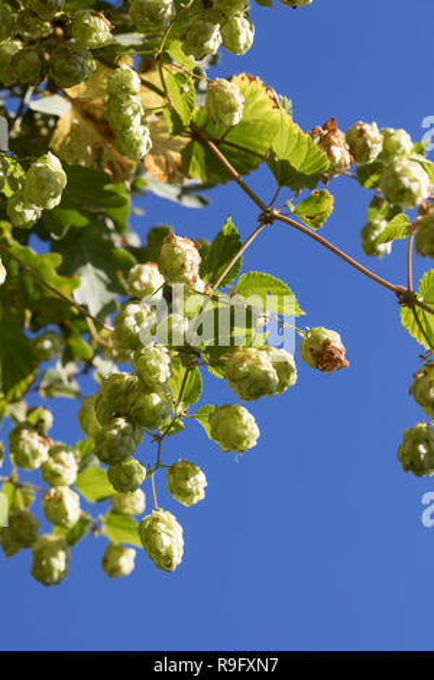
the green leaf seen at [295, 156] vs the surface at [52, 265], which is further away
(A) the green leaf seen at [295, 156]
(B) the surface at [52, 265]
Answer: (B) the surface at [52, 265]
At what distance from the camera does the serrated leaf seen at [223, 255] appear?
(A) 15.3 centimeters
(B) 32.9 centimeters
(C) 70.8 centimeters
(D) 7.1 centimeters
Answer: (C) 70.8 centimeters
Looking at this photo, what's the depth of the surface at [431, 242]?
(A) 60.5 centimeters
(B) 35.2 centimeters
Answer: (A) 60.5 centimeters
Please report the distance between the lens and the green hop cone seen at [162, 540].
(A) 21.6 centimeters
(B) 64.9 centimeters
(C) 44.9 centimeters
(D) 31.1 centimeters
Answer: (B) 64.9 centimeters
